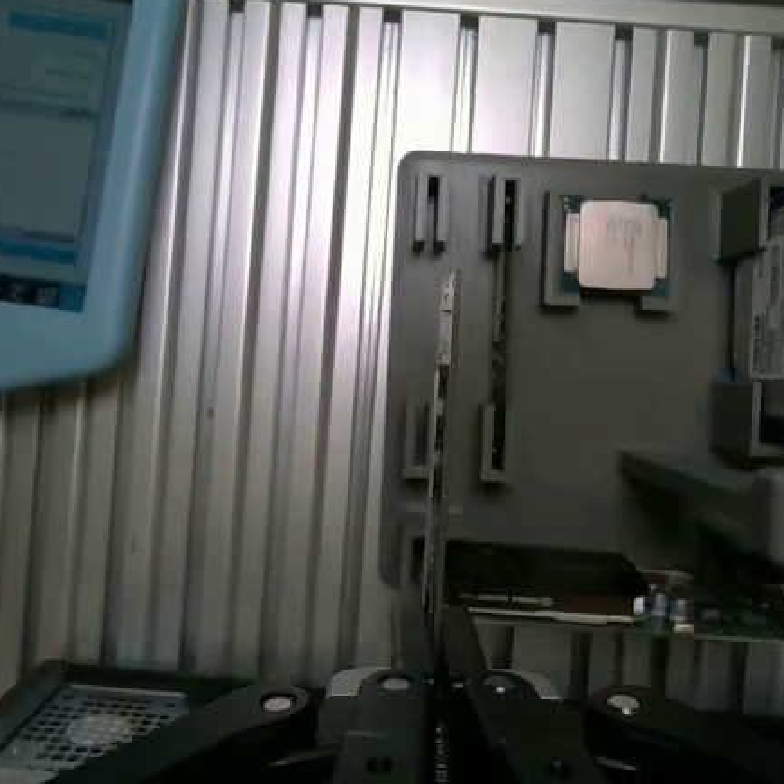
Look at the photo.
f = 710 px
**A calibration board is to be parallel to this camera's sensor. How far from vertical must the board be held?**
88 deg.

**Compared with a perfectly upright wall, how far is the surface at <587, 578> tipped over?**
13 deg.

